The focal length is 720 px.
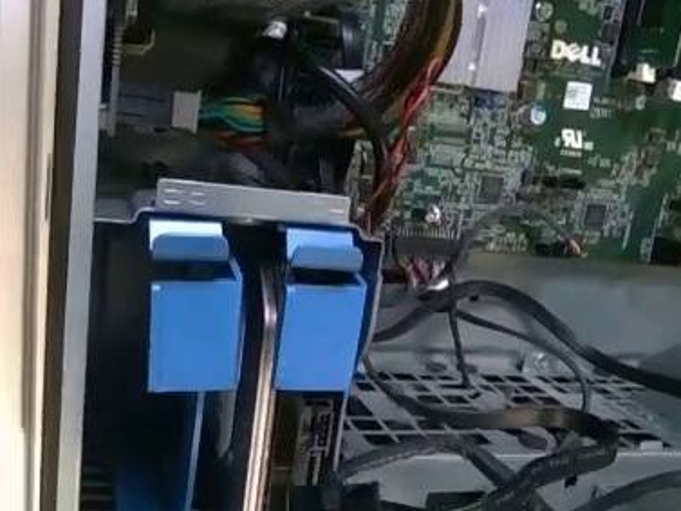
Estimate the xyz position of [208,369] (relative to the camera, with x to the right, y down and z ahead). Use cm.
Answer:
(-3.0, 2.6, 16.0)

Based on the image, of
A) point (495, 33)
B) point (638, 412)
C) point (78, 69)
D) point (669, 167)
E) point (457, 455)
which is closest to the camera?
point (78, 69)

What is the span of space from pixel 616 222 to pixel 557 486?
5.59 inches

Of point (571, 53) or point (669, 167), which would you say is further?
point (669, 167)

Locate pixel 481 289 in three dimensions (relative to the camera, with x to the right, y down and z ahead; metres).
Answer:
(0.065, 0.016, 0.340)

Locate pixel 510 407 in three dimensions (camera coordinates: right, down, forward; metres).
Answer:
(0.073, 0.066, 0.314)

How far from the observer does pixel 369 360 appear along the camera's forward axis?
0.333 m

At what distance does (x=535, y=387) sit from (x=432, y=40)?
183mm

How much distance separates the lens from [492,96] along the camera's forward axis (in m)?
0.322

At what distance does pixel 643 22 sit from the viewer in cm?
32.7

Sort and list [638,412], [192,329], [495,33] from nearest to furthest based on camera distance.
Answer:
[192,329] < [495,33] < [638,412]

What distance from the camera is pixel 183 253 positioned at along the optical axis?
149 mm

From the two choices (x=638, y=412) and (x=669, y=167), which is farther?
(x=669, y=167)

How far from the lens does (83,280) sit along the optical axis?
0.136 metres

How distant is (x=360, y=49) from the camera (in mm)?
265

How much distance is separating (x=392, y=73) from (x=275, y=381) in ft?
0.403

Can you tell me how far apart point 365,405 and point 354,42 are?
14.0cm

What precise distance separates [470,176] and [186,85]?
0.428ft

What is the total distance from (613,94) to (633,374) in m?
0.128

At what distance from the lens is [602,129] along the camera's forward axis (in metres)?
0.346

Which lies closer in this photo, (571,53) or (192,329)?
(192,329)

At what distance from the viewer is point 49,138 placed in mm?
289

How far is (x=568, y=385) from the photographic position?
1.168 feet
